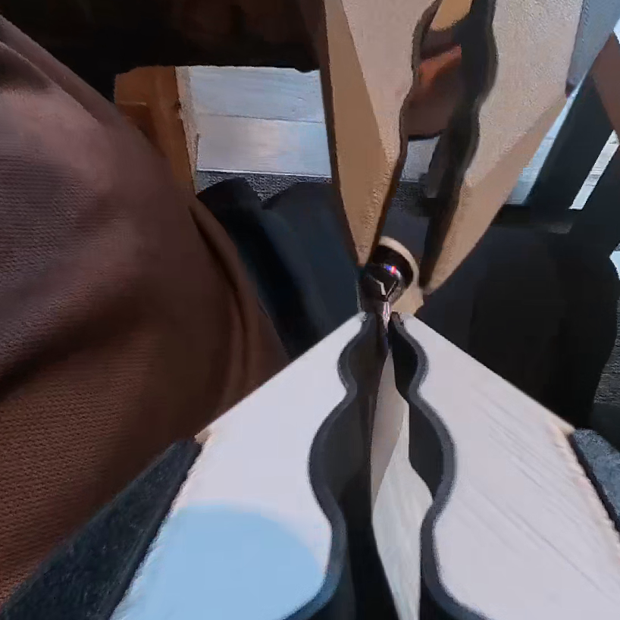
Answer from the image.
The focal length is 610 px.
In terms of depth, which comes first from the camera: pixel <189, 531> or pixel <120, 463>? pixel <189, 531>
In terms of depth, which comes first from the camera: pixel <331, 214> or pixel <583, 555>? pixel <583, 555>
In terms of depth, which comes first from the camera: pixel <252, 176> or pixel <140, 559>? pixel <140, 559>
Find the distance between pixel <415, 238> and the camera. 17.3 cm
